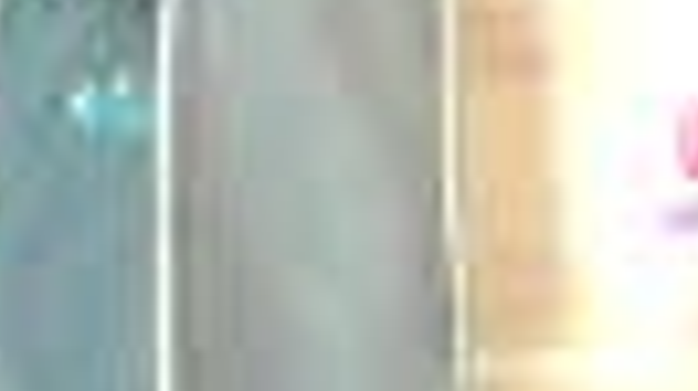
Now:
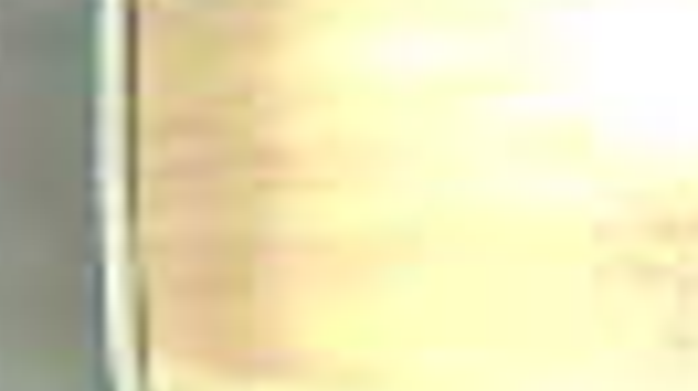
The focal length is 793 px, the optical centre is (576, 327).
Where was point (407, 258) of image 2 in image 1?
[623, 291]
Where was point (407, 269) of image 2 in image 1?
[623, 294]
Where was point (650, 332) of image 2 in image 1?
out of view
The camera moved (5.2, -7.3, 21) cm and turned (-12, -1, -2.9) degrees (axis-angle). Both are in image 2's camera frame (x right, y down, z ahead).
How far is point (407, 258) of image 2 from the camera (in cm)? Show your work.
In image 1: (623, 291)
Lens distortion: small
With the camera's turn undone = (623, 291) rotated by (12, 1, 2.9) degrees = (645, 123)
Disparity in x = 645 - 407 = 238 px
Pixels from centre = 645 - 576 = 69 px
Depth = (focal length * move right - pixels from centre * move ahead) / disparity = (793 * 5.2 - 69 * 21) / 238 = (4123.6 - 1449) / 238 = 2674.6 / 238 = 11.2 cm
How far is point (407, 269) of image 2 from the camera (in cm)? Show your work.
In image 1: (623, 294)
Lens distortion: small
With the camera's turn undone = (623, 294) rotated by (12, 1, 2.9) degrees = (645, 126)
Disparity in x = 645 - 407 = 238 px
Pixels from centre = 645 - 576 = 69 px
Depth = (focal length * move right - pixels from centre * move ahead) / disparity = (793 * 5.2 - 69 * 21) / 238 = (4123.6 - 1449) / 238 = 2674.6 / 238 = 11.2 cm
